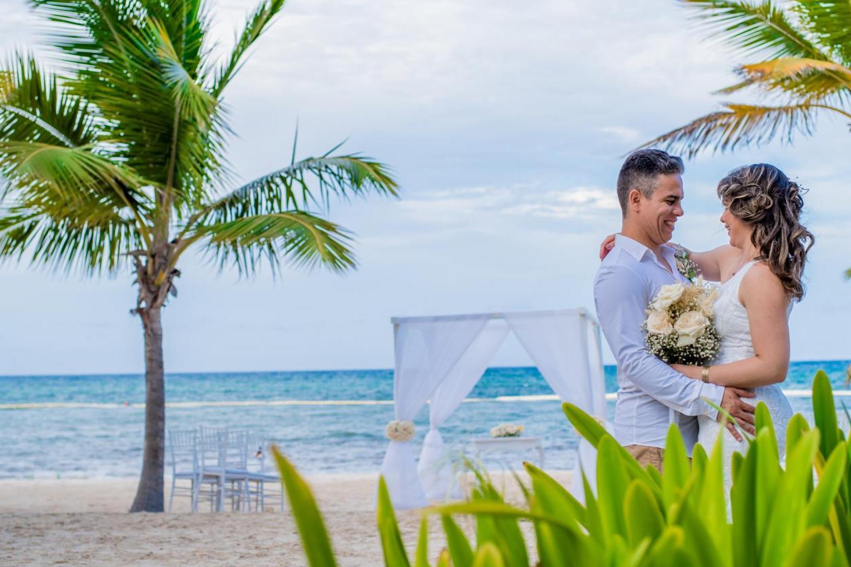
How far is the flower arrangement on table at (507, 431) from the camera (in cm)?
1086.7
